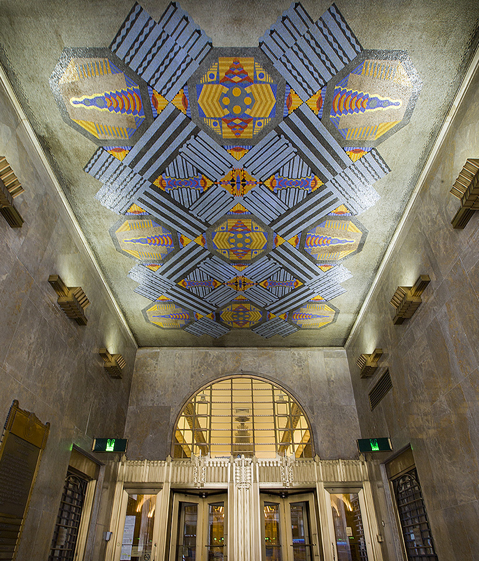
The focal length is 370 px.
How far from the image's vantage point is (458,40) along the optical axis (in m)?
3.98

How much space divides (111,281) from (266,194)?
3.72 metres

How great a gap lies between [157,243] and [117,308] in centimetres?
243

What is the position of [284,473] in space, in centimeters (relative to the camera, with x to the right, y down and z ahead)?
(97, 413, 801)

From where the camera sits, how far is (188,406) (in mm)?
9125

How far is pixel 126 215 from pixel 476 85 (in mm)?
4912

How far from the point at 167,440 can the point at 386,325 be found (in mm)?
5459

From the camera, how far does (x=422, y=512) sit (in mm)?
5598

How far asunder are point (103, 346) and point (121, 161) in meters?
3.82

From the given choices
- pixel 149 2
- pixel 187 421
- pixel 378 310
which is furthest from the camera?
pixel 187 421

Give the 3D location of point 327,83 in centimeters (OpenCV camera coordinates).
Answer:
(103, -230, 436)

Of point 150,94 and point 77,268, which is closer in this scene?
point 150,94

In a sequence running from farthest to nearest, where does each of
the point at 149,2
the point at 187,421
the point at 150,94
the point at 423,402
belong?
1. the point at 187,421
2. the point at 423,402
3. the point at 150,94
4. the point at 149,2

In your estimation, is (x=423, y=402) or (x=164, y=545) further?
(x=164, y=545)

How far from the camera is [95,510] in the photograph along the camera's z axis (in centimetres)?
694

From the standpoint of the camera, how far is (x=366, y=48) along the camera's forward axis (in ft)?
13.5

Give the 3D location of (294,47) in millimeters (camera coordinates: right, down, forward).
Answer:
(598, -2557, 4094)

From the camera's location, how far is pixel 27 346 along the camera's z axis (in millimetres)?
4719

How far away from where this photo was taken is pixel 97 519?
22.7ft

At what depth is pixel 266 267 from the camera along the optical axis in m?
7.18

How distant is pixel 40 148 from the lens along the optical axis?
193 inches

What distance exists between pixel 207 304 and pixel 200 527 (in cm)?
474

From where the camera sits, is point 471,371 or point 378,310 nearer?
point 471,371
